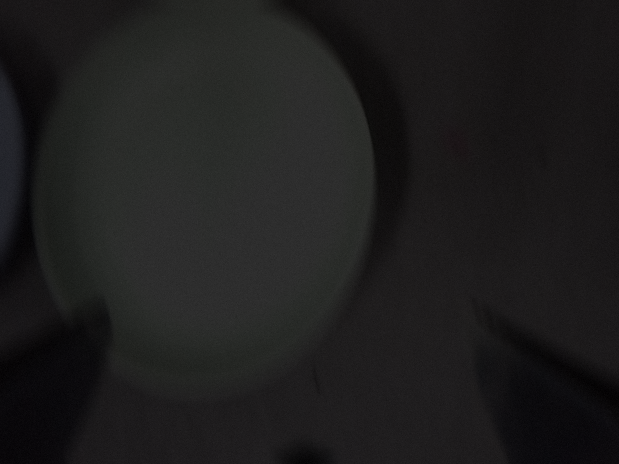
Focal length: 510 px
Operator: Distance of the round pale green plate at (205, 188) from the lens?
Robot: Roughly 28.3cm
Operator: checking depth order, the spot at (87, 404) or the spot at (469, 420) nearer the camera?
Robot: The spot at (87, 404)
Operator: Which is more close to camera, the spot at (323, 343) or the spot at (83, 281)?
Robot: The spot at (323, 343)
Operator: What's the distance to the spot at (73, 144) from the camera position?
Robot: Roughly 31.5cm
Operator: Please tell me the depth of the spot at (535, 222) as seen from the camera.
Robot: Roughly 22.6cm
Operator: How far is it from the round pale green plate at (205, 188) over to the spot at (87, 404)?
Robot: Roughly 18.0cm
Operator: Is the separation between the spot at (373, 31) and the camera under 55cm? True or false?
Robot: True
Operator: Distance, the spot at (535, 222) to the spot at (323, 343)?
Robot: Roughly 11.4cm
